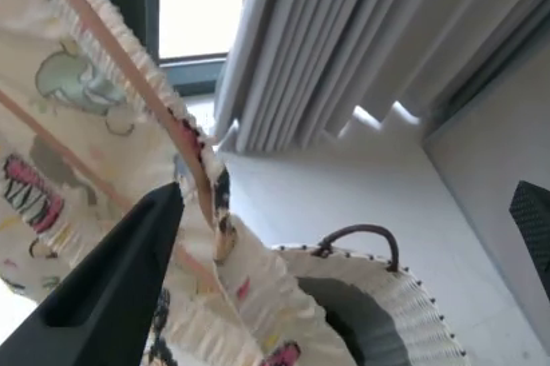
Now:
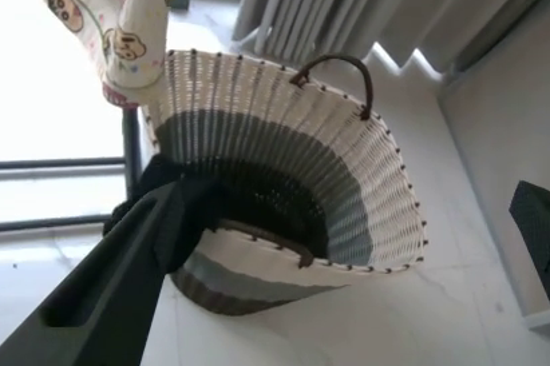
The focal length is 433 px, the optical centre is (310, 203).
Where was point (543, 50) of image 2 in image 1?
[524, 92]
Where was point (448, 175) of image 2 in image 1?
[450, 226]
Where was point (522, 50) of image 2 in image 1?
[502, 92]
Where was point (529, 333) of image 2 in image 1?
out of view
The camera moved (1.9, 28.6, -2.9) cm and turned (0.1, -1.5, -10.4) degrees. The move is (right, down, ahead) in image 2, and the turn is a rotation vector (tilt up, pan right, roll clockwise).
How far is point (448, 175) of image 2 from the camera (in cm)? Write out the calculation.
Match in image 1: (450, 226)
Lens distortion: small
With the camera's turn undone = (450, 226) rotated by (-0.1, 1.5, 10.4) degrees = (456, 253)
Shift in y = 253 - 175 = 78 px
Pixels from centre = 253 - 203 = 50 px
Depth = (focal length * move down - pixels from centre * move ahead) / shift = (433 * 28.6 - 50 * (-2.9)) / 78 = (12383.8 - (-145)) / 78 = 12528.8 / 78 = 160.6 cm
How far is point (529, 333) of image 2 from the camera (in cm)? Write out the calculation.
Match in image 1: out of view, so can't triangulate
Depth ~ 146.8 cm
